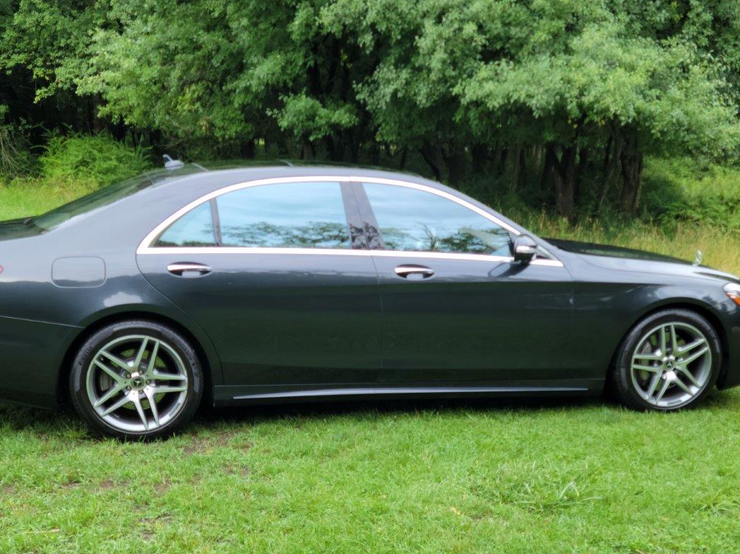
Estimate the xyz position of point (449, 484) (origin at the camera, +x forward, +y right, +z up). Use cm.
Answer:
(456, 39, -103)

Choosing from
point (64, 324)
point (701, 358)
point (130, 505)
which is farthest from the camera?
point (701, 358)

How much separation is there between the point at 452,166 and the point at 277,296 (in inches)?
689

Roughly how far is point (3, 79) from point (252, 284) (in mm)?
26153

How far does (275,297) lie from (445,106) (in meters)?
11.1

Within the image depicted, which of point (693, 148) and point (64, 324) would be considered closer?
point (64, 324)

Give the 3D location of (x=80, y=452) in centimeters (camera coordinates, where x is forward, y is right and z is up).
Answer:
(491, -157, -95)

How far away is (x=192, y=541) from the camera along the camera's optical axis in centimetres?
387

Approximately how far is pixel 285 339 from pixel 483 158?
19442 millimetres

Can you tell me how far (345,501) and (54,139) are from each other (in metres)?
23.1

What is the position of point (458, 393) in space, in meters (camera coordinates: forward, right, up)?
(5.78, 0.56, -0.73)

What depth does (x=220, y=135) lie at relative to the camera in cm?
1922

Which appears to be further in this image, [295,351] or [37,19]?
[37,19]

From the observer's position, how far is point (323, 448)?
5.10 meters

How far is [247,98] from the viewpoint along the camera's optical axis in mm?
17362

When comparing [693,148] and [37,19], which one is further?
[37,19]

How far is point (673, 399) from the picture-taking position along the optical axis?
242 inches

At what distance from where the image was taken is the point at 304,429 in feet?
18.0

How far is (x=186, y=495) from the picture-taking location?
4344 millimetres

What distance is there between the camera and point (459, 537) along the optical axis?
400 centimetres

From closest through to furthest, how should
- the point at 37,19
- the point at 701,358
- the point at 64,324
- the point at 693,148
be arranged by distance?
1. the point at 64,324
2. the point at 701,358
3. the point at 693,148
4. the point at 37,19

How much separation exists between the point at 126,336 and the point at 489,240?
232 centimetres

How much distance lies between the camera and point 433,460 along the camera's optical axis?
4914mm
